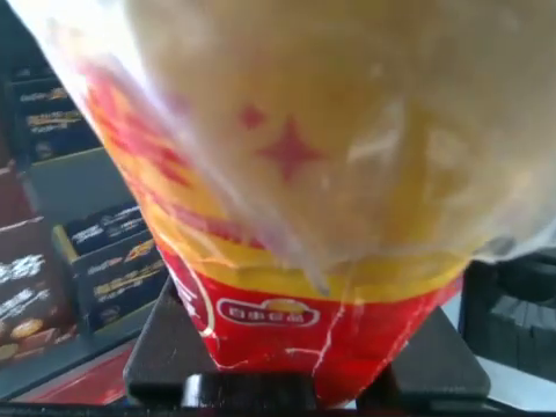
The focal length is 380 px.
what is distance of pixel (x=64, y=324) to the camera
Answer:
11.3 inches.
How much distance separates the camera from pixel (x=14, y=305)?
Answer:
10.1 inches.
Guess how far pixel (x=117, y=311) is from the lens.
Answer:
12.3 inches.
